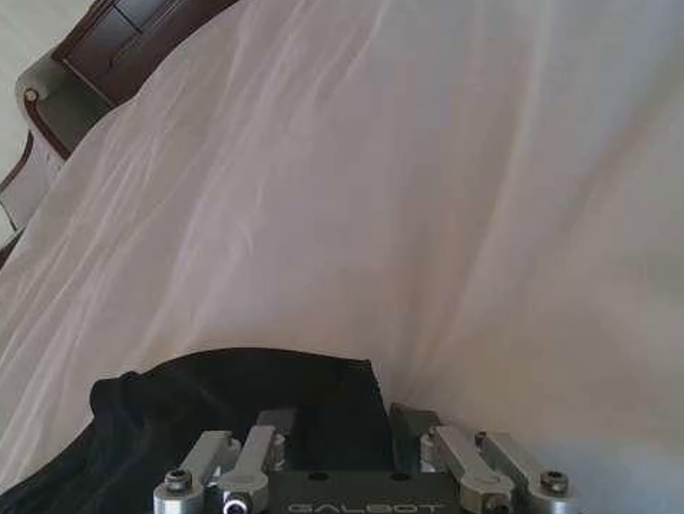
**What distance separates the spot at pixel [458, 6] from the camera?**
The depth is 36.7 centimeters.

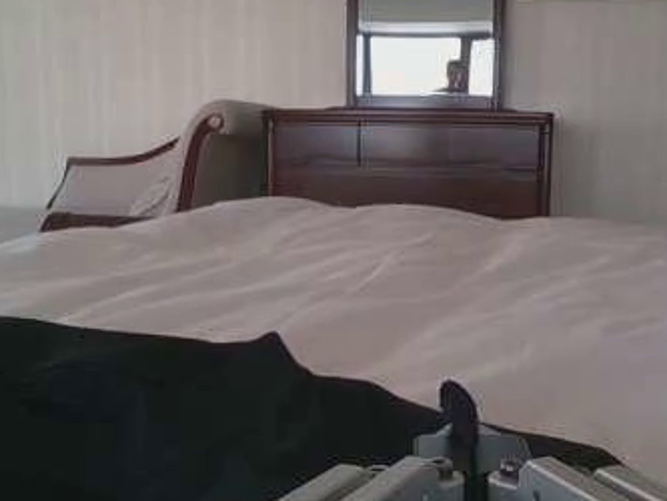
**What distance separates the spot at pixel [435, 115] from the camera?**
The depth is 304.6 centimeters.

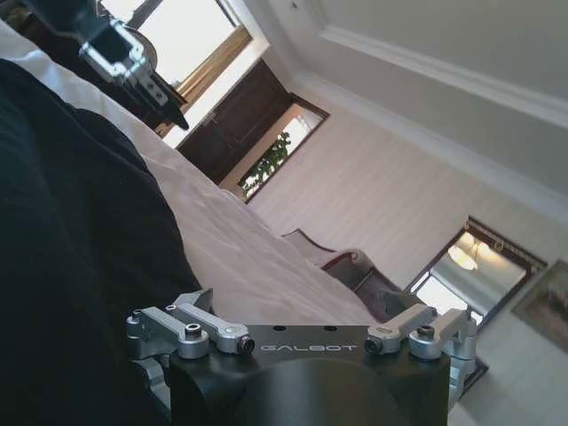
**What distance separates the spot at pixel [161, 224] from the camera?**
The depth is 31.7 centimeters.

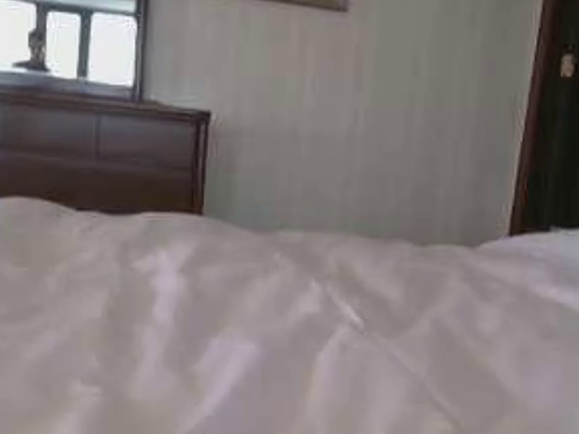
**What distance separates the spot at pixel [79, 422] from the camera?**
The depth is 46.8 centimeters.

